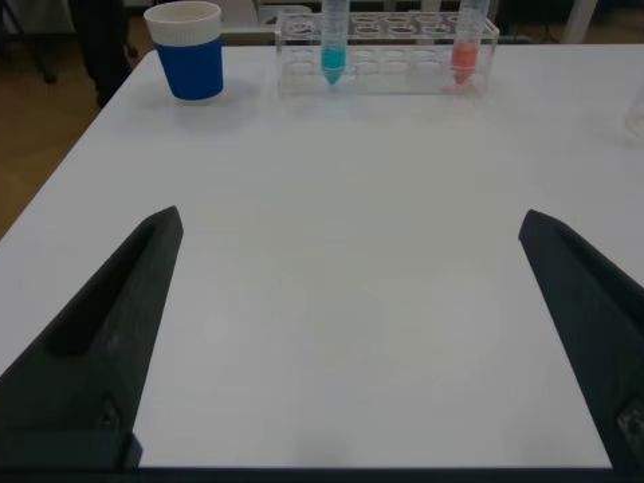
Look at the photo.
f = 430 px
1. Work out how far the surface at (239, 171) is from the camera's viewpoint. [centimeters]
I'd say 38.9 centimeters.
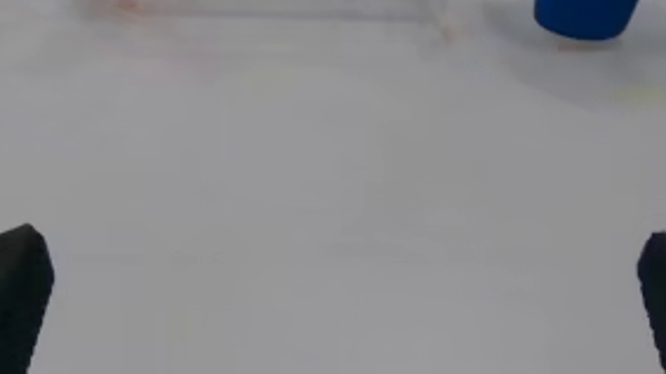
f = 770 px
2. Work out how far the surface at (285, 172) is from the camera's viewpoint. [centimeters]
I'd say 38.9 centimeters.
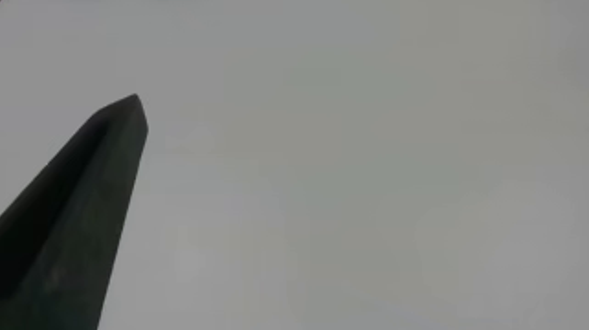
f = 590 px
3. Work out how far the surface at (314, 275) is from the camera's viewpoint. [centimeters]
I'd say 26.4 centimeters.
